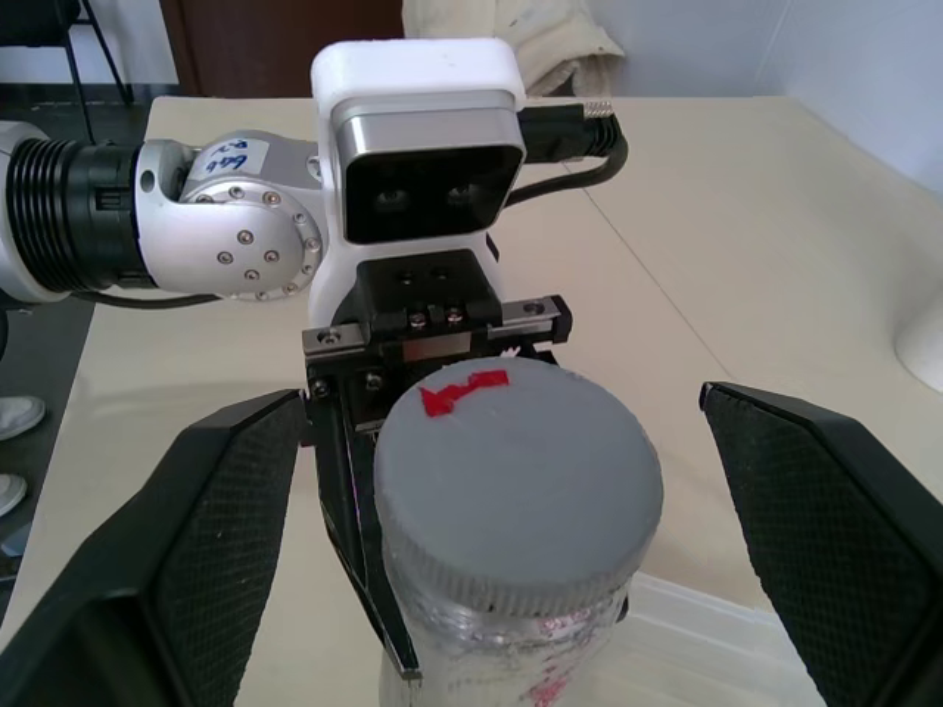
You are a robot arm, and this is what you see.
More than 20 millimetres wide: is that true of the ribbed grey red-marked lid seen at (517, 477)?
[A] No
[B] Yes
[B] Yes
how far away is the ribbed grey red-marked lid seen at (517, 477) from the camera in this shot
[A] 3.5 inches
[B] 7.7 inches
[A] 3.5 inches
